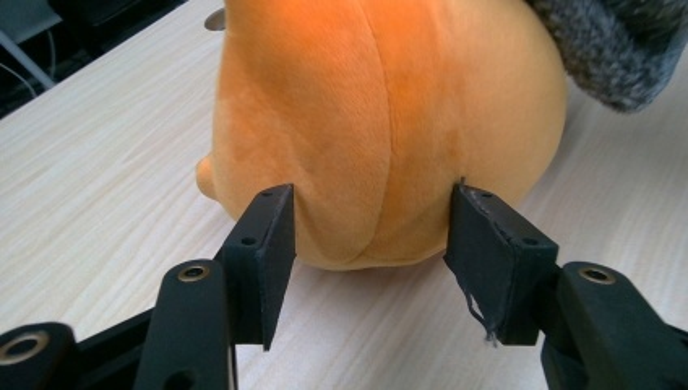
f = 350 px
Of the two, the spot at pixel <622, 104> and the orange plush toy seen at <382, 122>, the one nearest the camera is the orange plush toy seen at <382, 122>.
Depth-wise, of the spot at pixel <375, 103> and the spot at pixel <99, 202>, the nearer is the spot at pixel <375, 103>.
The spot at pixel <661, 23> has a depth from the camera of 4.6 inches.
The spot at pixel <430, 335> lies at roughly 5.7 inches from the camera.
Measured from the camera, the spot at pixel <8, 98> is 57.5 inches away.
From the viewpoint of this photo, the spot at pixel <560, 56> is 5.4 inches away.
